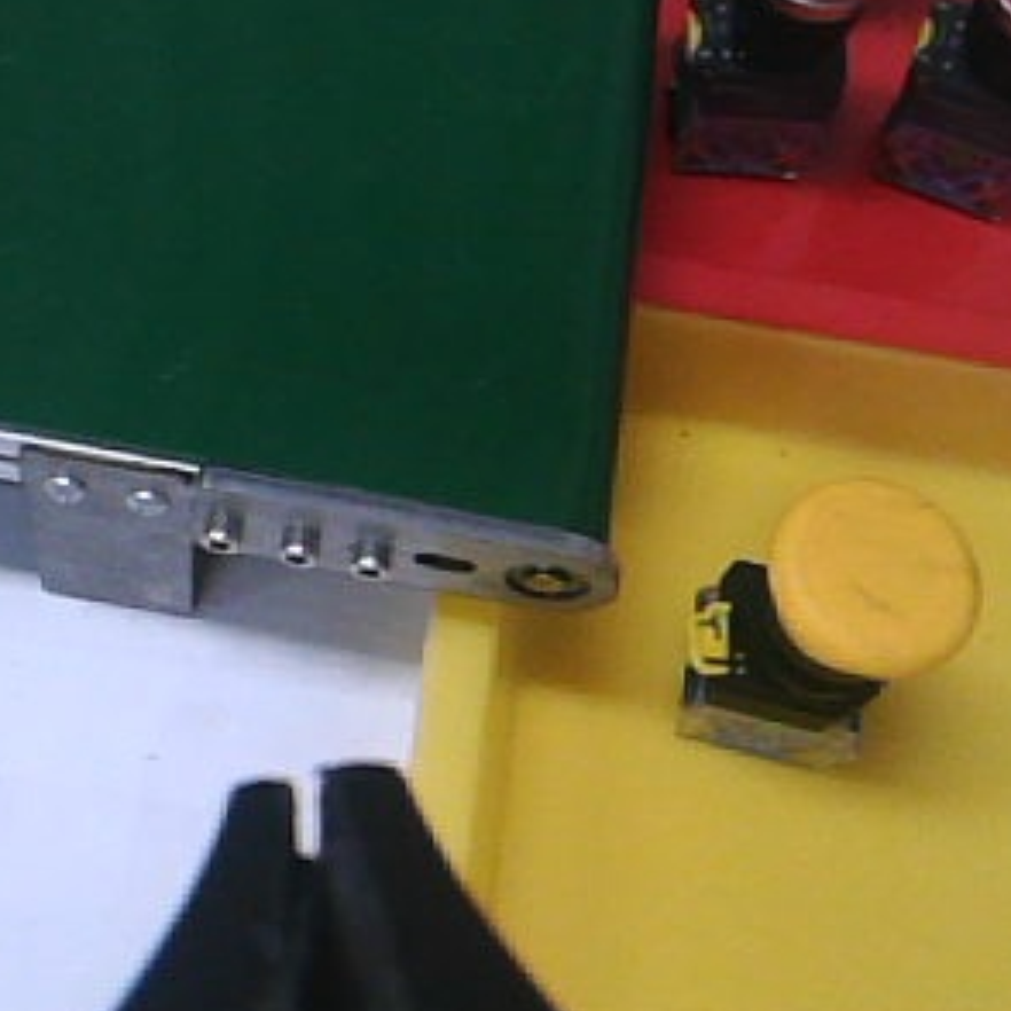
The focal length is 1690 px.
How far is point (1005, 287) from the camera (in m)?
0.422
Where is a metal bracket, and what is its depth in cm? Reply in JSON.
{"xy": [111, 517], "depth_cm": 32.9}
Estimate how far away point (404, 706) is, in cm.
36.7
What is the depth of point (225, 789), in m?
0.356
